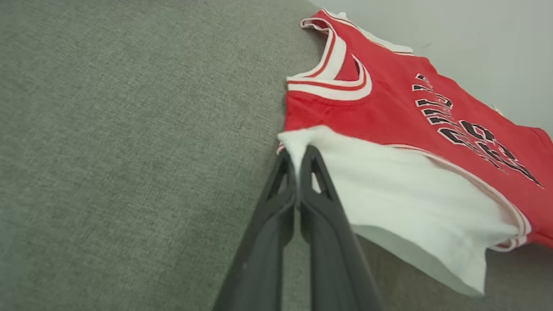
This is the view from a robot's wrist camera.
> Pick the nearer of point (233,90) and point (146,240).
point (146,240)
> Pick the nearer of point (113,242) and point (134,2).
point (113,242)
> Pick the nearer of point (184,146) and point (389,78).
point (184,146)
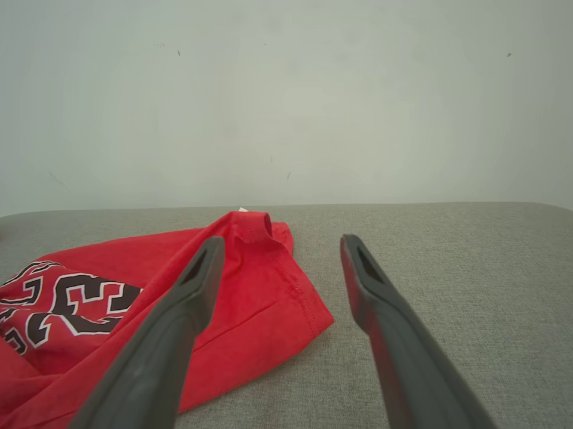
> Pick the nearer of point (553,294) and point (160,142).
point (553,294)
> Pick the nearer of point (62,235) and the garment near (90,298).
the garment near (90,298)
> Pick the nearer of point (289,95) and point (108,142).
point (289,95)
